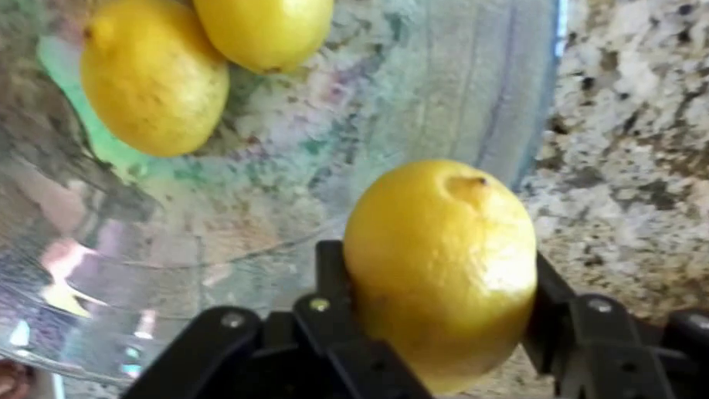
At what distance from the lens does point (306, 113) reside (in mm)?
298

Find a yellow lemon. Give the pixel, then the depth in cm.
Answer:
(440, 253), 12.9 cm

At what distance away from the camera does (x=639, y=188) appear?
0.32 meters

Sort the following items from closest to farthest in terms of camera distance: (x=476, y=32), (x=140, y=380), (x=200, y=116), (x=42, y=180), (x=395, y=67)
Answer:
1. (x=140, y=380)
2. (x=476, y=32)
3. (x=200, y=116)
4. (x=395, y=67)
5. (x=42, y=180)

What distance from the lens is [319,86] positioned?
0.29m

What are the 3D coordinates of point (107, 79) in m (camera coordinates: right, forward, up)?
(-0.098, 0.223, 0.048)

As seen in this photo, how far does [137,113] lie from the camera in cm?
23.1

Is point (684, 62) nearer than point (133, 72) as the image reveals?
No

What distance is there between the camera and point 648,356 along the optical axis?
0.10 metres

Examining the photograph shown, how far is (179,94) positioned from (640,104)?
226mm

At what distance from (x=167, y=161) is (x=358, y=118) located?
0.357ft

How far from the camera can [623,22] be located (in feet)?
0.92

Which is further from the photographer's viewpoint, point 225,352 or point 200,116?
point 200,116

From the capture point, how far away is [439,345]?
0.429 feet

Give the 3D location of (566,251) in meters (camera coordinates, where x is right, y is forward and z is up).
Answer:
(0.123, 0.337, -0.031)

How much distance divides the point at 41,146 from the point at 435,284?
0.869 ft

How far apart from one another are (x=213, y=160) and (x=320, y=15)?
11.7cm

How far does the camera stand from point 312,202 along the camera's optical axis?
1.048 feet
